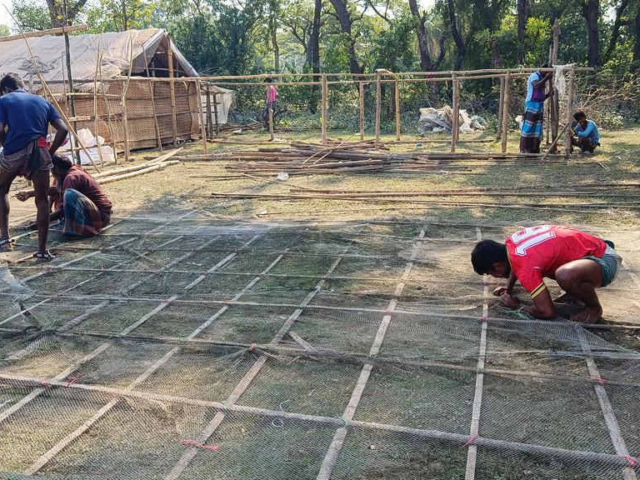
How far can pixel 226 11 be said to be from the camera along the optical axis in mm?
22754

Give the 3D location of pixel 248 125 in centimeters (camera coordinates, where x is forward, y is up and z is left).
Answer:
(1896, 357, 221)

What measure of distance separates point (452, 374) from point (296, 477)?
3.07 ft

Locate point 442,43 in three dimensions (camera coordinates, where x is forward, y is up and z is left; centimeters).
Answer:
(2234, 724, -454)

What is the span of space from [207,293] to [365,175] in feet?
18.3

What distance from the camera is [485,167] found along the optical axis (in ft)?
30.7

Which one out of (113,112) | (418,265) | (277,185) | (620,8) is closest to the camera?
(418,265)

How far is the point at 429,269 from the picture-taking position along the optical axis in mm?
4128

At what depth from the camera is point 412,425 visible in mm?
2285

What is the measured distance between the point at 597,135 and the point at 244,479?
32.0ft

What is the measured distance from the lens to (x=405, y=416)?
7.71ft

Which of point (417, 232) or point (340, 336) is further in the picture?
point (417, 232)

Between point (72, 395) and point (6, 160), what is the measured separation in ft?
9.56

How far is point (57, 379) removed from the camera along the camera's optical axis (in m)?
2.74

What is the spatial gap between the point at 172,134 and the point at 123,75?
1909mm

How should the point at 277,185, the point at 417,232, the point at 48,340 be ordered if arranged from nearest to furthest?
1. the point at 48,340
2. the point at 417,232
3. the point at 277,185

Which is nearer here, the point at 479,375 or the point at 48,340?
the point at 479,375

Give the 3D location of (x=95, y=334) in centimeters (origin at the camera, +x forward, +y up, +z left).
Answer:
(322, -50, 118)

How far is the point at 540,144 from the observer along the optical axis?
10.8 m

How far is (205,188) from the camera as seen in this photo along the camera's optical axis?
27.2 ft

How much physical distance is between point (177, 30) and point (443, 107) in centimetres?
1164

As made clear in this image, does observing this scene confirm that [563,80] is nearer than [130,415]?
No

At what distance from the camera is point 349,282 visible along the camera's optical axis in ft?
12.9
